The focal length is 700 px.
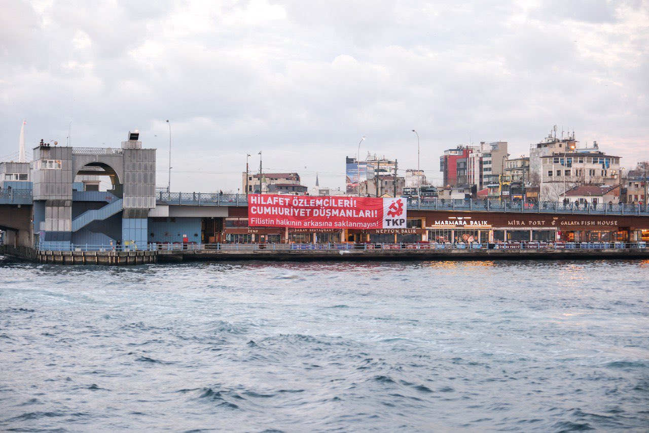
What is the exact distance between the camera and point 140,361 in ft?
113

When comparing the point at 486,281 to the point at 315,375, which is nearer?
the point at 315,375

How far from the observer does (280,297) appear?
54438 mm

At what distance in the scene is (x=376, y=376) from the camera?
31438 mm

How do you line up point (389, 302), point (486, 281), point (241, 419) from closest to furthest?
point (241, 419)
point (389, 302)
point (486, 281)

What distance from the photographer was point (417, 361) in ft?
112

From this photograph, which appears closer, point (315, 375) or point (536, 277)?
point (315, 375)

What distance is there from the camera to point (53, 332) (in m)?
41.3

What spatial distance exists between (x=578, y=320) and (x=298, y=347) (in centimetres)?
1974

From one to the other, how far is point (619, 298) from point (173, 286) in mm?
36937

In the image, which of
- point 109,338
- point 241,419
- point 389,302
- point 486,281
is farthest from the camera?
point 486,281

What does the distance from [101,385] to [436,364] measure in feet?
50.9

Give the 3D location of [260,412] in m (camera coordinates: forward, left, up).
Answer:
(27.31, 2.51, -7.68)

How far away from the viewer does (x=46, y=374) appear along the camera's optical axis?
1272 inches

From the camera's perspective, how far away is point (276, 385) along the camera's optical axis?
3083 cm

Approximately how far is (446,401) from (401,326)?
45.9 ft

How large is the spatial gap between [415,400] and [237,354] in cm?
1088

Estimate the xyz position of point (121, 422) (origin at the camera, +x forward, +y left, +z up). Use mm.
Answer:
(26125, 7600, -7704)

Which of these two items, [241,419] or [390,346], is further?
[390,346]

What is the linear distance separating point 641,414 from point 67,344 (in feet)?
93.6

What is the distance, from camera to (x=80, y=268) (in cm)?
7725

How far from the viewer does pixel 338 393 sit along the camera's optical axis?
96.9 feet

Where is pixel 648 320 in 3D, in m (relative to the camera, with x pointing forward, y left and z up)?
(45.03, -20.88, -6.71)
